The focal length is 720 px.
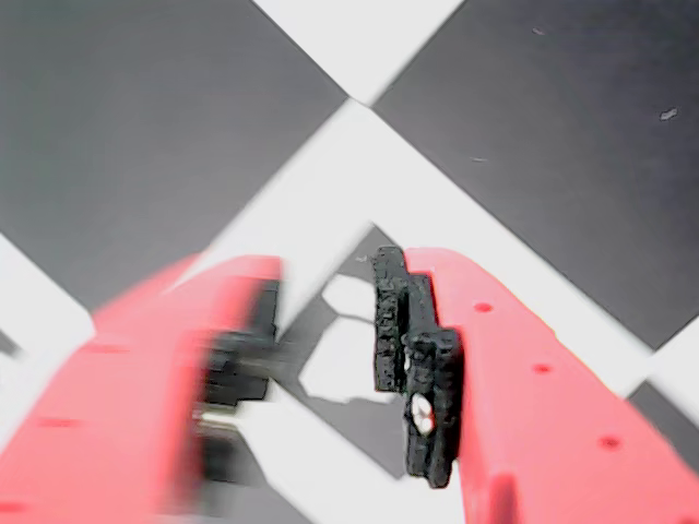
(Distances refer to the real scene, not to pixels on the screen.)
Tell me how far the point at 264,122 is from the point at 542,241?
0.061 meters

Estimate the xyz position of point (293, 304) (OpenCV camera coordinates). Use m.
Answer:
(-0.017, 0.010, 0.153)

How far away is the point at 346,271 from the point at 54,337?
75 millimetres

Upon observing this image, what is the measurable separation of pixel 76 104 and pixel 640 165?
119mm

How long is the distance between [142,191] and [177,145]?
13 mm

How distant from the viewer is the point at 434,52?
0.137 metres

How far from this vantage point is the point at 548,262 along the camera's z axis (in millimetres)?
142

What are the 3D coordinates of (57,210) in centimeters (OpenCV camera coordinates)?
(-7.2, -1.1, 16.0)

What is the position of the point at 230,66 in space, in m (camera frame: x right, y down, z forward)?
(-0.029, -0.040, 0.145)

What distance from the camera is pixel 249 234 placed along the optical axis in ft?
0.499

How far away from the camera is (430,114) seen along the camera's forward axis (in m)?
0.139

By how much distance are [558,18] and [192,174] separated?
81 millimetres

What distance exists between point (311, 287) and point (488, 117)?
51 millimetres

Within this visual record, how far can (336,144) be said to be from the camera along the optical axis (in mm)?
145

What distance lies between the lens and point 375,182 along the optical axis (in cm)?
14.5

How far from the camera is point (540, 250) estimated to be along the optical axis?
141 millimetres

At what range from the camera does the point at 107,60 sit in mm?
150

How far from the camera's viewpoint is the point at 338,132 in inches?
5.68
